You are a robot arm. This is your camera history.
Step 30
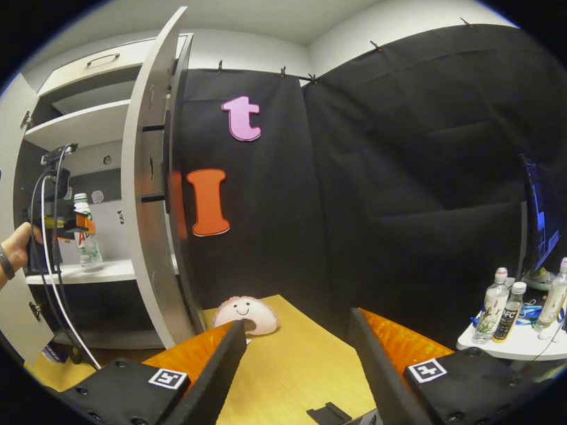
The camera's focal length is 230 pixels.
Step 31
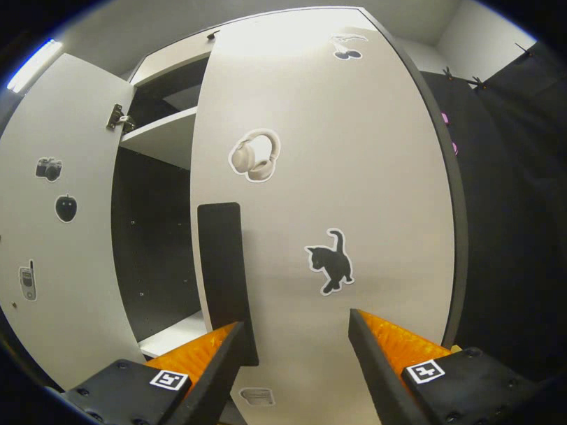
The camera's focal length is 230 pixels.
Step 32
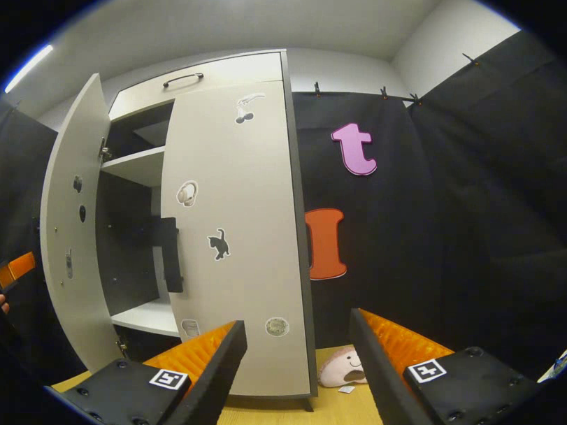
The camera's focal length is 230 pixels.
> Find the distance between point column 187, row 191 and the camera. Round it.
0.41 meters
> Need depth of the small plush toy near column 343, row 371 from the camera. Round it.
0.55 meters
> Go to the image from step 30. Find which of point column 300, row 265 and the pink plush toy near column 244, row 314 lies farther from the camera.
point column 300, row 265
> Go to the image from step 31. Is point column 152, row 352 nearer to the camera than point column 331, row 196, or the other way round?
point column 331, row 196
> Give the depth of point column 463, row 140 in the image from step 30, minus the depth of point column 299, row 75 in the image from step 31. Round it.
0.33 meters
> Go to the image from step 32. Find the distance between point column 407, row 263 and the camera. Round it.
0.86 meters
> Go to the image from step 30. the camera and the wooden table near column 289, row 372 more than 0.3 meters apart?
yep
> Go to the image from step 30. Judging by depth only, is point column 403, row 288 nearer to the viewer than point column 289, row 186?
yep
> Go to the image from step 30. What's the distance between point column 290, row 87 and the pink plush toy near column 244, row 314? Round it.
1.31 meters
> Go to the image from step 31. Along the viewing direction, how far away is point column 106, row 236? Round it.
0.29 meters
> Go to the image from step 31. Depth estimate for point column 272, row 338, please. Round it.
0.21 meters
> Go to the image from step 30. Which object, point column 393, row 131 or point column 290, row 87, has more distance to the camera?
point column 290, row 87
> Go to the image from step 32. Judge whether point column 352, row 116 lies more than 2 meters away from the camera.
nope
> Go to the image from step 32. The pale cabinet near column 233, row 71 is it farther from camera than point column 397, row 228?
nope
